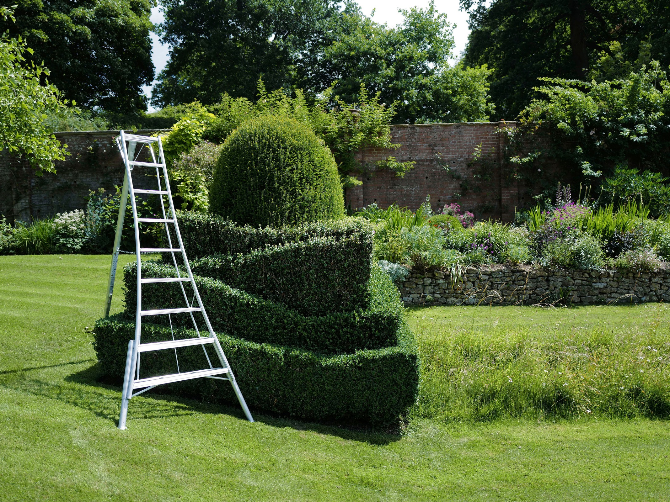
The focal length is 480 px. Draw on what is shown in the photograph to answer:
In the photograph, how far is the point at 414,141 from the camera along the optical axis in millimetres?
12560

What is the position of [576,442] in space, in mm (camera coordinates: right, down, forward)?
(1814, 1440, 3625)

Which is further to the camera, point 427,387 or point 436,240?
point 436,240

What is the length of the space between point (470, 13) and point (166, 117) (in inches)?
556

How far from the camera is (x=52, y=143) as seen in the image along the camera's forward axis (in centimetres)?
821

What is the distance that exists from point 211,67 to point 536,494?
819 inches

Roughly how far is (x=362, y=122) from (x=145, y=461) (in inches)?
412

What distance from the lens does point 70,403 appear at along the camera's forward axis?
350 cm

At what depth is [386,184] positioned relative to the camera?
1252 cm

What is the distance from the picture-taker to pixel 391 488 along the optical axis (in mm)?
2901

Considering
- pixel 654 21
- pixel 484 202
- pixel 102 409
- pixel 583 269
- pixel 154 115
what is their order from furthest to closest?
1. pixel 154 115
2. pixel 654 21
3. pixel 484 202
4. pixel 583 269
5. pixel 102 409

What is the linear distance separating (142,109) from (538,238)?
1910 centimetres

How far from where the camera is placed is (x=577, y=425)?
155 inches

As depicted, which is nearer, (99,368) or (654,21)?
(99,368)

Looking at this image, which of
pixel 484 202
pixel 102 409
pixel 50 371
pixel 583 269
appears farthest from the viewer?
pixel 484 202

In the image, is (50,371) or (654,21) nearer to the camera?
(50,371)

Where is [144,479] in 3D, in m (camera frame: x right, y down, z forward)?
(-1.06, 1.28, 2.66)

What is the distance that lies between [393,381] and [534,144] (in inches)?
430

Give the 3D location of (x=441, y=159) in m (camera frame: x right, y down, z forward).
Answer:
(2.79, -2.39, 12.60)

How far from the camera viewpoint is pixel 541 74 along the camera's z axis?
19395 millimetres

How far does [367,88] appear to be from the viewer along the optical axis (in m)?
18.2

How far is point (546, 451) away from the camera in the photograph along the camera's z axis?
3474mm

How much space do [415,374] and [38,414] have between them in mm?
2673
